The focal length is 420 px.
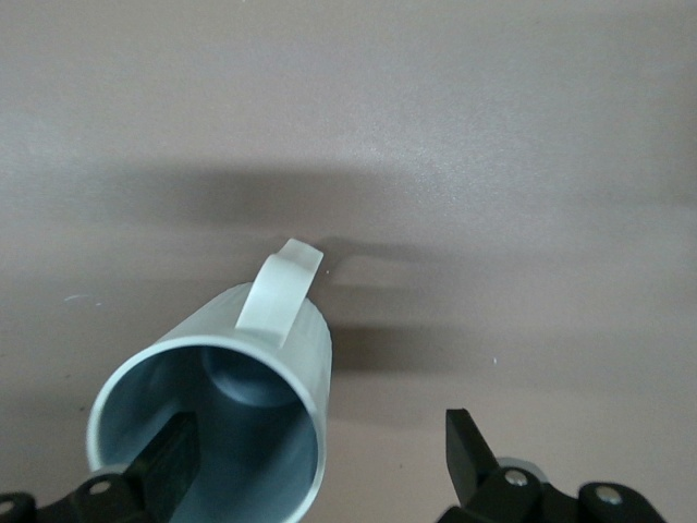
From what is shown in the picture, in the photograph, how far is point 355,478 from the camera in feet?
0.84

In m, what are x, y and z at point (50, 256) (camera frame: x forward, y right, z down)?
(0.232, -0.167, -0.004)

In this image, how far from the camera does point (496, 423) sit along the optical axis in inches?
9.79

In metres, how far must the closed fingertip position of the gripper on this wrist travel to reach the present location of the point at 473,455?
0.07

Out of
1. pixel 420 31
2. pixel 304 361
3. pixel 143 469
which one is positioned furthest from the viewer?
pixel 420 31

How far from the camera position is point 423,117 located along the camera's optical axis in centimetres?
21.6

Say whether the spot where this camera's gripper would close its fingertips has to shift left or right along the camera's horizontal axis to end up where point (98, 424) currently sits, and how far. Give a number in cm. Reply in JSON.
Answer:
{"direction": "left", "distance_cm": 7.3}

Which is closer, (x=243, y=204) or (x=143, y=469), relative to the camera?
(x=143, y=469)

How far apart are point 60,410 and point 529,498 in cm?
26.6

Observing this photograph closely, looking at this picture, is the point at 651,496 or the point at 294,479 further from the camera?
the point at 651,496

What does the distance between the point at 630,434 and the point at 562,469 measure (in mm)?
45

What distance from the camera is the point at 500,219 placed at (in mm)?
226

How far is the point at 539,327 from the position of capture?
0.778ft

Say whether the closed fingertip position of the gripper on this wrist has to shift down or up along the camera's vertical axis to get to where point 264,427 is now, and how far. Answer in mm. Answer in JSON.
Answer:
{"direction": "down", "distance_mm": 25}

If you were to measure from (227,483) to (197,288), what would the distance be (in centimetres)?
10.4

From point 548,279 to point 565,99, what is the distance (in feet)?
0.31

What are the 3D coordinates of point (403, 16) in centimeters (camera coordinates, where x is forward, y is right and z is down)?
(20.7, 2.6, -12.2)

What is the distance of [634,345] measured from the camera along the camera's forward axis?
0.783 feet

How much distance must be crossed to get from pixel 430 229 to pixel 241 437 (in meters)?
0.14

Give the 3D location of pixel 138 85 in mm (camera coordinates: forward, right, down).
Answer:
(215, -109, -91)

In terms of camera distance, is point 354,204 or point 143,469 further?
point 354,204

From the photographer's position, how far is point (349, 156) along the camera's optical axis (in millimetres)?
220

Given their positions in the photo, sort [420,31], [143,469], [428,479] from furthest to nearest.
1. [428,479]
2. [420,31]
3. [143,469]

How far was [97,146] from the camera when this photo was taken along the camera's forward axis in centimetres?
22.1

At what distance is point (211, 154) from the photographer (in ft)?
0.72

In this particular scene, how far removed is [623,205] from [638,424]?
13.1 centimetres

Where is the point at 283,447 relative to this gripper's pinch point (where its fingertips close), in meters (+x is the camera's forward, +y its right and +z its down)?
(0.033, -0.021, 0.026)
